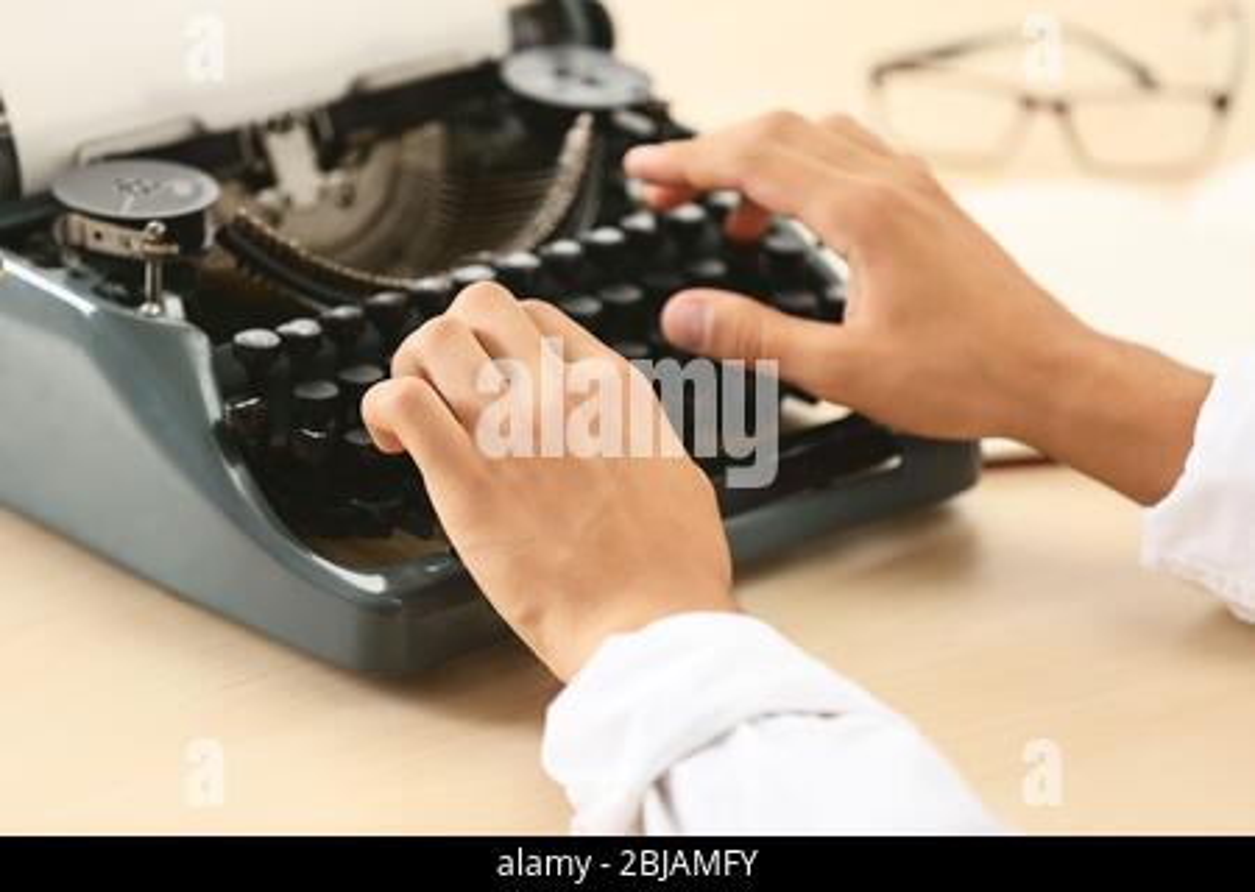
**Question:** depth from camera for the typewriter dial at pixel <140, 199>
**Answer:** about 44.8 inches

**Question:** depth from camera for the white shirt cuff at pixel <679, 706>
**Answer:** about 37.8 inches

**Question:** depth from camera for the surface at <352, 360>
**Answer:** about 44.8 inches

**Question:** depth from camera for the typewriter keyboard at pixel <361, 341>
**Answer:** about 45.0 inches

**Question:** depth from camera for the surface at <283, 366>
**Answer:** about 43.7 inches

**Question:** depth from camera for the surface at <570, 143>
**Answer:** about 50.7 inches

